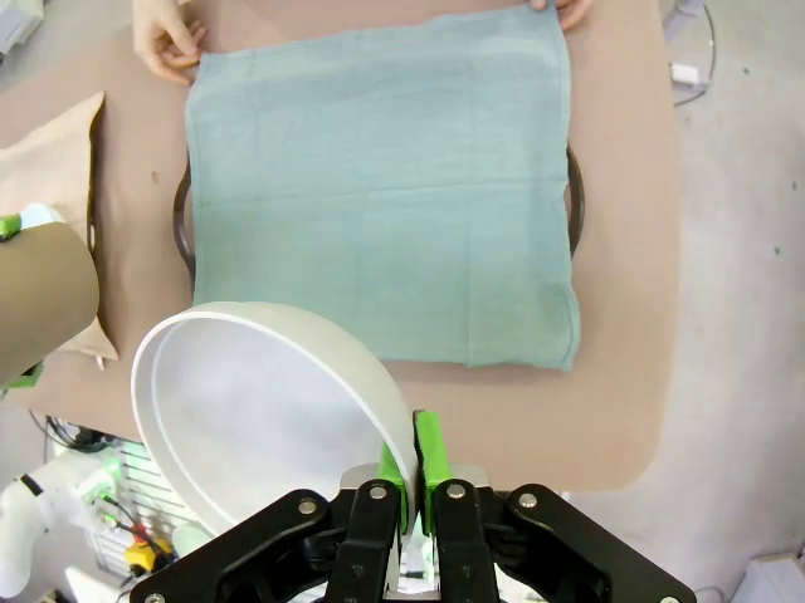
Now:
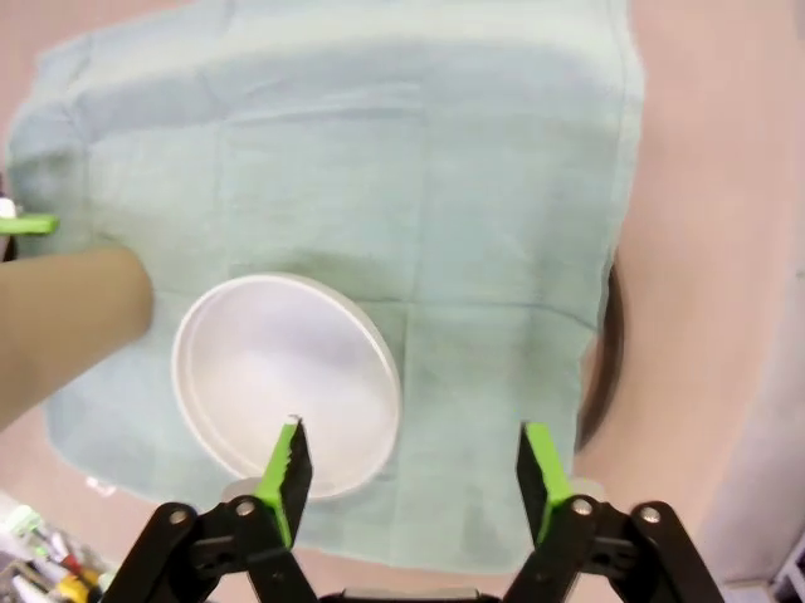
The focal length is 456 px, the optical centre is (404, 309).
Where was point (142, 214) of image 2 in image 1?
[302, 152]
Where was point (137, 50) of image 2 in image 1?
[293, 61]
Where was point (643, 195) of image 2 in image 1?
[581, 120]
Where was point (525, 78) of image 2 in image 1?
[514, 69]
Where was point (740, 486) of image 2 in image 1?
[753, 454]
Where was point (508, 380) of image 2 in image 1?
[525, 223]
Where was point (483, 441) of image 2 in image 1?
[516, 264]
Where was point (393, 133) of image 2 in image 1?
[452, 100]
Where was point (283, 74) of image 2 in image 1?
[394, 72]
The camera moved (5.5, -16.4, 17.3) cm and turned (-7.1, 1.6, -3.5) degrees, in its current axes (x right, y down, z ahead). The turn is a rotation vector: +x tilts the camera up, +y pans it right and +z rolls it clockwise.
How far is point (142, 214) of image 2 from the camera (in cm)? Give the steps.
In image 1: (302, 152)
Lens distortion: too large to triangulate
Depth ≈ 24.3 cm
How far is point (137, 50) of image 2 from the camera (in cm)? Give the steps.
In image 1: (293, 61)
Lens distortion: too large to triangulate
Depth ≈ 22.0 cm
